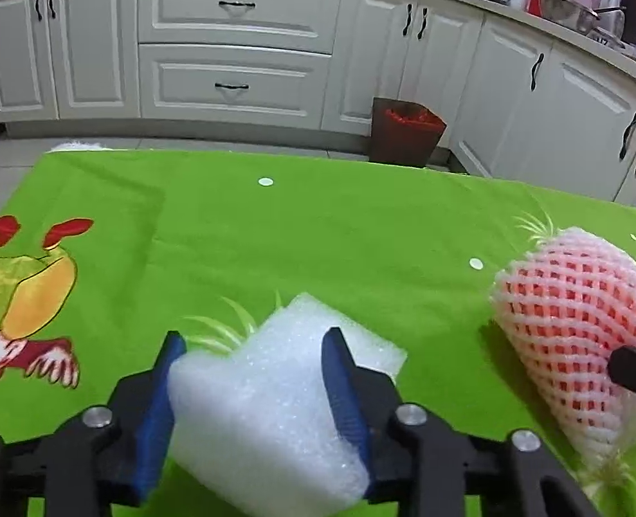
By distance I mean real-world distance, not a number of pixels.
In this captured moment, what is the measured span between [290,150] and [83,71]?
2.989ft

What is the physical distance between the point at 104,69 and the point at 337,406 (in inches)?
63.04

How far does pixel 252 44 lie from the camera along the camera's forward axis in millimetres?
1286

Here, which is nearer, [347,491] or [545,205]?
[347,491]

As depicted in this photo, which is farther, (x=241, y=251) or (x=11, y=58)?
(x=11, y=58)

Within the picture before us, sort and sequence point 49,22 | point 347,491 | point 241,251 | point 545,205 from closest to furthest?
point 347,491
point 241,251
point 545,205
point 49,22

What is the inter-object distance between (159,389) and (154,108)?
1.571m

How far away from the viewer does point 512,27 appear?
3.687ft

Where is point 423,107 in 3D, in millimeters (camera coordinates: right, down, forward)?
(444, -599, 1491)

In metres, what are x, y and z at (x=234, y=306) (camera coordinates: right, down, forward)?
(-0.039, 0.023, 0.183)

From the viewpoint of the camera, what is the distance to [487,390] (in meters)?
0.172

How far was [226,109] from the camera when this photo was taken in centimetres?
144.2

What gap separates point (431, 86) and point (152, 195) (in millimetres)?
1515

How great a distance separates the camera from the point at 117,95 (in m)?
1.325

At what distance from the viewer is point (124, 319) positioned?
163 millimetres

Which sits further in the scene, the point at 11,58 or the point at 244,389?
the point at 11,58

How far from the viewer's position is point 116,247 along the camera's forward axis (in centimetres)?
19.5

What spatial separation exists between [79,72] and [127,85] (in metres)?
0.217

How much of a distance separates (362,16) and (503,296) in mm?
1400

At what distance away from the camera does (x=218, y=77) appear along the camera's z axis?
1351mm

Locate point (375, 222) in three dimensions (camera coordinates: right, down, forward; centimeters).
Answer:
(3.7, -2.3, 25.3)

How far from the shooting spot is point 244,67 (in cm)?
133.9

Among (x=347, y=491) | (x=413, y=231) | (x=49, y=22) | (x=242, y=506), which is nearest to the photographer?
(x=347, y=491)
